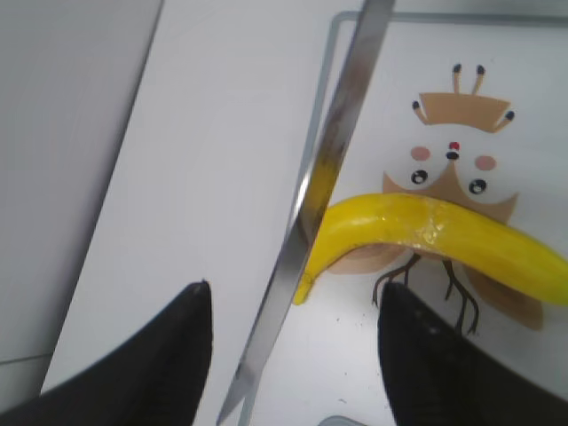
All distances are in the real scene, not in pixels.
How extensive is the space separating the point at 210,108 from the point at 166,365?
0.33 meters

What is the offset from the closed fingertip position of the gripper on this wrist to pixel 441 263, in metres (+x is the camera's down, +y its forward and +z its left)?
(0.010, 0.179, -0.104)

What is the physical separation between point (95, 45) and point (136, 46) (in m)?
0.05

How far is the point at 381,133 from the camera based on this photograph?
12.96 inches

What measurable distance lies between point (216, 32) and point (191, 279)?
0.22 m

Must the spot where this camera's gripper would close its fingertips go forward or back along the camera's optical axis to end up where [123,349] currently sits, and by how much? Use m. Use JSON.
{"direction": "back", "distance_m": 0.036}

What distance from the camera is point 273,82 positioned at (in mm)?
369

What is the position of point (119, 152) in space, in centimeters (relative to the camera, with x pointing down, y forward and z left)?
(-4.6, 42.3, 16.1)

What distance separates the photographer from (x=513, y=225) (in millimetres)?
289

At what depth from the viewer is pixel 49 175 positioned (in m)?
0.37

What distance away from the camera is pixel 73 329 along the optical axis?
15.47 inches

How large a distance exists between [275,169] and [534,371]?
0.737 ft

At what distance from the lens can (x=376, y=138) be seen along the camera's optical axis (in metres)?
0.33

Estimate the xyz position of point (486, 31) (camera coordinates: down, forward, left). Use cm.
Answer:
(-12.3, 32.0, -14.6)

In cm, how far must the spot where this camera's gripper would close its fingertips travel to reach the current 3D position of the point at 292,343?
21.5

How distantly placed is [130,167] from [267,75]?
15.2 centimetres

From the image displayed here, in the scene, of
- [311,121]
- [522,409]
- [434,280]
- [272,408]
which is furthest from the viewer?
[311,121]

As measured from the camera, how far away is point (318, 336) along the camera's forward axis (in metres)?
0.32

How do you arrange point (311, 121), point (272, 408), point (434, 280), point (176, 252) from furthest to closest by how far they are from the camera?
1. point (176, 252)
2. point (311, 121)
3. point (272, 408)
4. point (434, 280)

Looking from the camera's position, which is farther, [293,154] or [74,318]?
[74,318]

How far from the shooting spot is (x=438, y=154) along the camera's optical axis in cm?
31.3

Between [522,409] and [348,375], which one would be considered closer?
[522,409]

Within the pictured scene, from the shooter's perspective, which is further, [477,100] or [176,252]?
[176,252]

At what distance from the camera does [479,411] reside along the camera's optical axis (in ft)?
0.21

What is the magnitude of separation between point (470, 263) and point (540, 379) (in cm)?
8.3

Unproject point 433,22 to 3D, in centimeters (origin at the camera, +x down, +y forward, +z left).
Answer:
(-13.5, 33.4, -11.2)

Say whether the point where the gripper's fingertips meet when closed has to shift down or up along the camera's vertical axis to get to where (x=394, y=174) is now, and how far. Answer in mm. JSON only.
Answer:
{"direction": "up", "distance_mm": 52}
